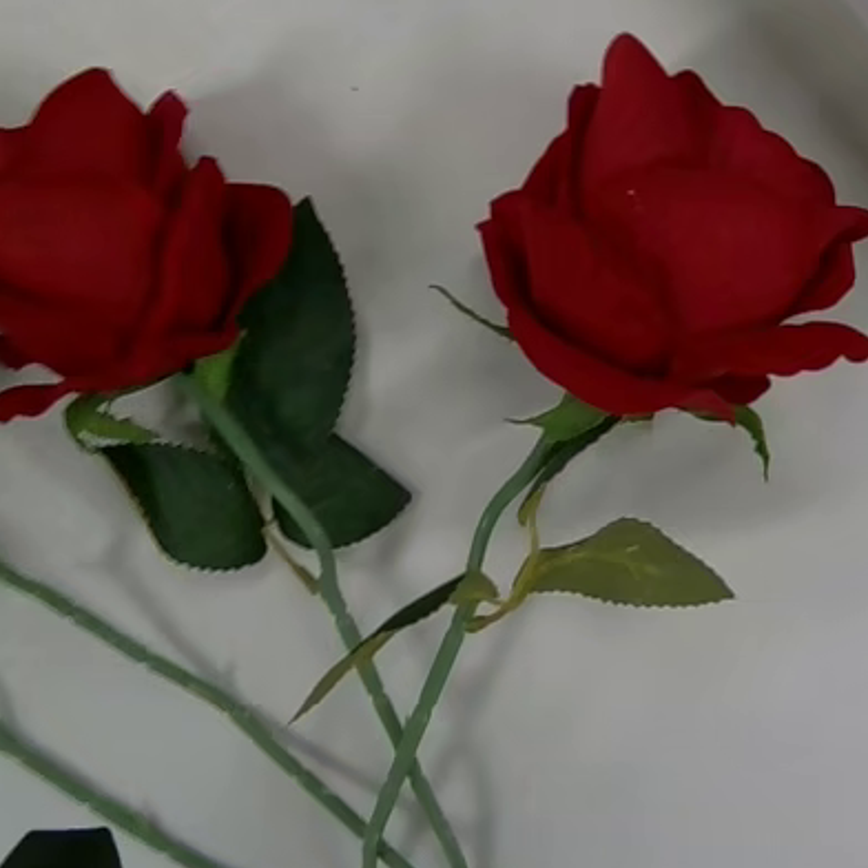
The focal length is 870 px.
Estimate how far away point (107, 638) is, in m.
0.287
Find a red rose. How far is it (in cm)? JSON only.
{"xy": [656, 240], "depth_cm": 17.0}
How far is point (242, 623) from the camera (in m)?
0.283
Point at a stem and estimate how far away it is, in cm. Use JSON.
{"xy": [14, 747], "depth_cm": 30.5}
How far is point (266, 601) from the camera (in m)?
0.279
